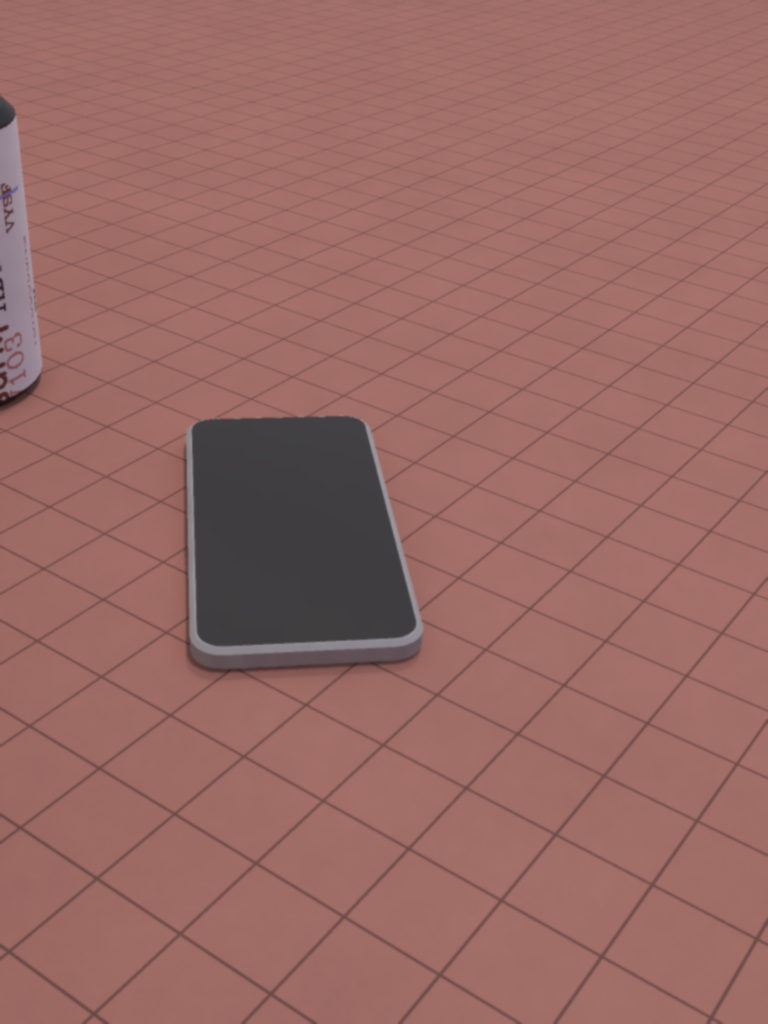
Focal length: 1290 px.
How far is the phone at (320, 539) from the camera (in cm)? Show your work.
Physical size: about 6.8 cm
Opposite edges: (188, 545), (398, 537)
Size in the image = sqrt((398 - 188)^2 + (545 - 537)^2) = 210 px
Distance from the camera = focal length * physical size / size in the image = 1290 * 6.8 / 210 = 41.8 cm
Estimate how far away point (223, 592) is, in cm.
39.0
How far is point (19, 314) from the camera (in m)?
0.49
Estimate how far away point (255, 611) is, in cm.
38.3
